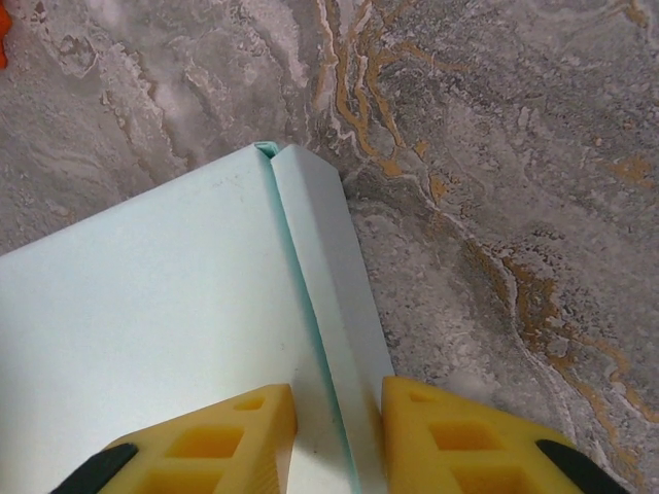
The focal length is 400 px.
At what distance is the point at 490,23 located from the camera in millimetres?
110

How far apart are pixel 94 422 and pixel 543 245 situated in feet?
0.454

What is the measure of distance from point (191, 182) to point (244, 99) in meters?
0.054

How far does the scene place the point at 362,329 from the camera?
0.104 metres

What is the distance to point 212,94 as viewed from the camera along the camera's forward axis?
14.4cm

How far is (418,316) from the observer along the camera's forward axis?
0.123 m

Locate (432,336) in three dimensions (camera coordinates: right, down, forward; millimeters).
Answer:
(31, 27, 122)

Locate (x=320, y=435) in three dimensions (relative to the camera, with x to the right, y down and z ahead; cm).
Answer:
(-0.2, 4.4, 9.3)

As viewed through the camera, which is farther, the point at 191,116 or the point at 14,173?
the point at 14,173

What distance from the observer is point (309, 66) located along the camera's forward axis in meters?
0.130

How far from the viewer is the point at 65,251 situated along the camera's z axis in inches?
4.48

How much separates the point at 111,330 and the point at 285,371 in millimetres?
53

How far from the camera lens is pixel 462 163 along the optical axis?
11.5 cm

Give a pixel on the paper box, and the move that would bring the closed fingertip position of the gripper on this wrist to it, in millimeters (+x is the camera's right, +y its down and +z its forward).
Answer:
(154, 298), offset (-47, -22, 11)

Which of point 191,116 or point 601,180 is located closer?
point 601,180

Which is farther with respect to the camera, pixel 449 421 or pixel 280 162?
pixel 280 162

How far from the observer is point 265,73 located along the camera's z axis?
13.6 cm

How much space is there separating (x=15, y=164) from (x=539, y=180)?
0.217 metres
